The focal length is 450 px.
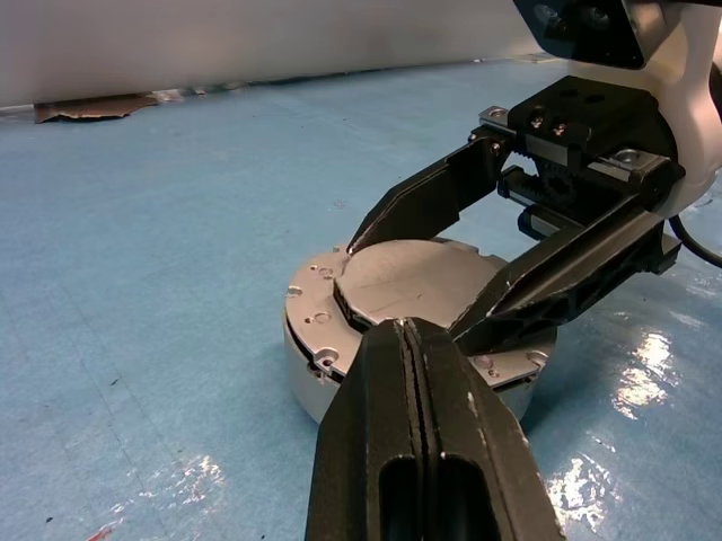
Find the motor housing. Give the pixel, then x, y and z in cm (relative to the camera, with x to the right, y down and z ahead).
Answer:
(310, 378), at (-1.6, 3.3, 13.9)

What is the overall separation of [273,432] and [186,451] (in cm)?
3.2

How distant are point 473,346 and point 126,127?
45.2cm

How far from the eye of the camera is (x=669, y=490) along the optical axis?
0.519 feet

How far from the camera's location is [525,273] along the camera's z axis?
11.7cm

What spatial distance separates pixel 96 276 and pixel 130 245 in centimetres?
3.5

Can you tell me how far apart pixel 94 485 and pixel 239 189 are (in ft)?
0.770

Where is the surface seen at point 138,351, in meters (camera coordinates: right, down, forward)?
(-0.103, 0.036, 0.203)

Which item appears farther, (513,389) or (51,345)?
(51,345)

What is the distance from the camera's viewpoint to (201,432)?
17.1 centimetres

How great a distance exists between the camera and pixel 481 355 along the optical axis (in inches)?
4.84

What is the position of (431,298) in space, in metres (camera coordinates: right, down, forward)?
(0.022, 0.008, 0.140)

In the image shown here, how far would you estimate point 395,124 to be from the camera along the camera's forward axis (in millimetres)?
490

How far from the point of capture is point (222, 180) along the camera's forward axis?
35.3 cm

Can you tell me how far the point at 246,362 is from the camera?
0.661 ft

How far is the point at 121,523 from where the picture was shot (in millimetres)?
142

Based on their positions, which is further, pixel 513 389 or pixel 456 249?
pixel 456 249

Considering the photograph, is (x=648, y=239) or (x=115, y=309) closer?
(x=648, y=239)
